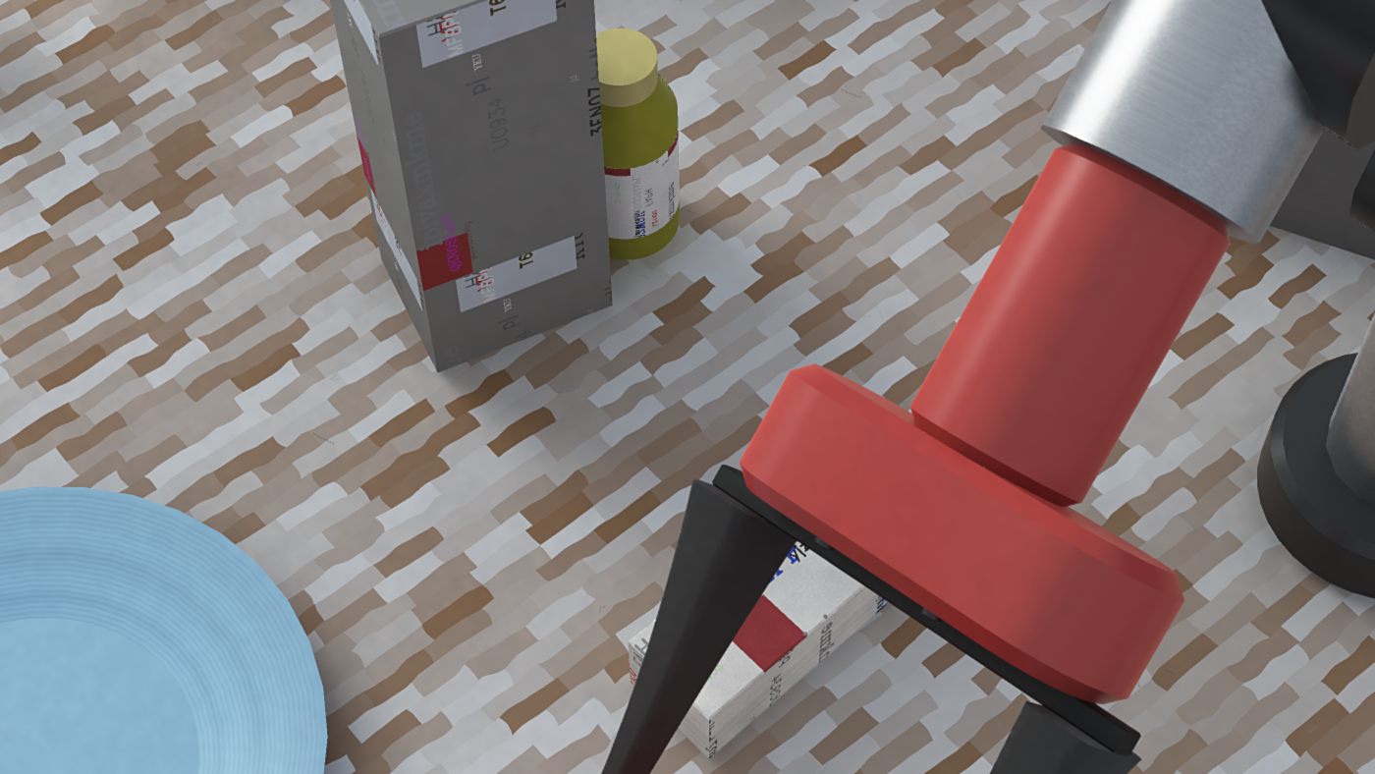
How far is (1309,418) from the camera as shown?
0.900 m

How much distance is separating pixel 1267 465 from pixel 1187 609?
65 millimetres

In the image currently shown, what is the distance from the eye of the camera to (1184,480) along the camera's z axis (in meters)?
0.926

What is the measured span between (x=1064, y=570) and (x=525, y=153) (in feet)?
1.362

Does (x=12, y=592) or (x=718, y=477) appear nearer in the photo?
(x=718, y=477)

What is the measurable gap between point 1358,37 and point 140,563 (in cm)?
55.4

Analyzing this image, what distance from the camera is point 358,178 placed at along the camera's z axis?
101.4 centimetres

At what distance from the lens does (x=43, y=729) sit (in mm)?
866

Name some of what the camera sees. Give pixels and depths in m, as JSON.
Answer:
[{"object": "bottle", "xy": [637, 145], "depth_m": 0.928}]

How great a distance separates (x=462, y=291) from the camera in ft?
3.018

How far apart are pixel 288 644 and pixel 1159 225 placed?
454 millimetres

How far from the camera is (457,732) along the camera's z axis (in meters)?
0.868

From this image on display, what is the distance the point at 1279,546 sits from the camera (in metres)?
0.909

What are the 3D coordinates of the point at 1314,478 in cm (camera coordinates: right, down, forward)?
(24.0, 3.5, 88.5)

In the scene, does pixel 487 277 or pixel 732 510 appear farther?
pixel 487 277

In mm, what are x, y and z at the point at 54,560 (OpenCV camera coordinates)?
(-245, 67, 897)

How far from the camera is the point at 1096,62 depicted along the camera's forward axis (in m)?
0.525
